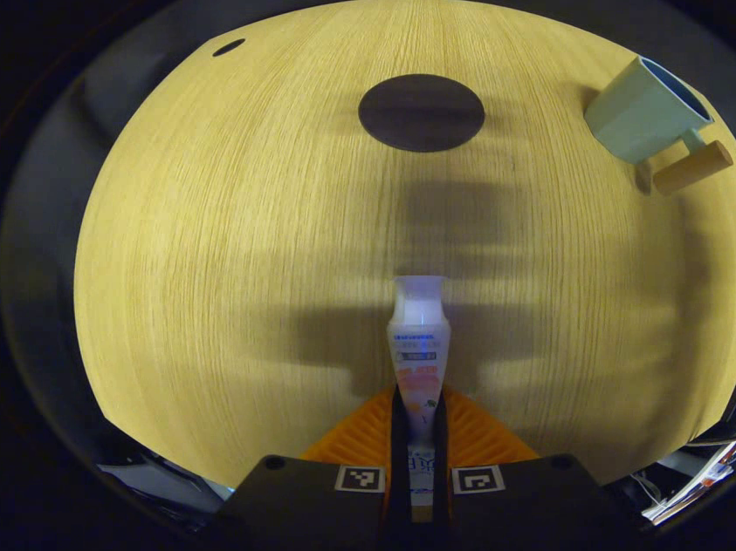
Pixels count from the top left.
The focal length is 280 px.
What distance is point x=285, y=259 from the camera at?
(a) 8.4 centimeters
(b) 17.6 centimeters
b
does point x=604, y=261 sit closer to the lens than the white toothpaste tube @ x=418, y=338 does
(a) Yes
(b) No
b
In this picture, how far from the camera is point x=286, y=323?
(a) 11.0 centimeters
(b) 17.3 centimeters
b
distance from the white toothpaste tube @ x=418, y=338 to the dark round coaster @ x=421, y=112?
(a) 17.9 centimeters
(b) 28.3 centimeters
a
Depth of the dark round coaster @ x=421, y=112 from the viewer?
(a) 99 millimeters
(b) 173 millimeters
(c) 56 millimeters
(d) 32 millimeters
b
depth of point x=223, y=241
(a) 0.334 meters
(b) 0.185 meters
b
